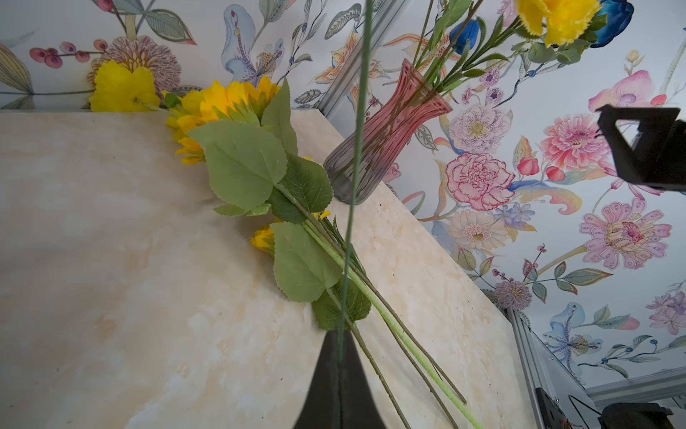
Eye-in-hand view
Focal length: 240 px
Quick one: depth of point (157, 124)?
It's about 27.9 centimetres away.
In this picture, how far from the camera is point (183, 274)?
Point (183, 274) sits about 20.6 centimetres away.
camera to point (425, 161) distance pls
Point (425, 161) sits about 64.3 centimetres away.
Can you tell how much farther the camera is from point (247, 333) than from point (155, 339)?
Close to 4.0 centimetres.
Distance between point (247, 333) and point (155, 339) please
Estimated: 6.6 centimetres.
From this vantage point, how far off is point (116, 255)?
About 18.5 centimetres.
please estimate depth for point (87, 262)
The depth is 17.1 centimetres.
